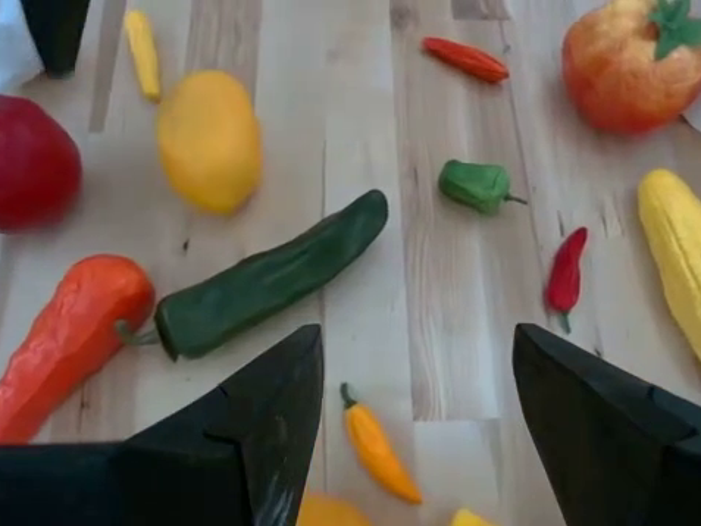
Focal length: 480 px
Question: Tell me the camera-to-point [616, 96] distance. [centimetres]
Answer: About 25.6 cm.

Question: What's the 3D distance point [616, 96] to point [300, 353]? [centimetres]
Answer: About 25.4 cm.

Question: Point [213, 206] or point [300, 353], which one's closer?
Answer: Point [300, 353].

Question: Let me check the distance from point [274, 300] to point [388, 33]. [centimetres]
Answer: About 20.5 cm.

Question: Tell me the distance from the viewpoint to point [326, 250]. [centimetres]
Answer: About 23.7 cm.

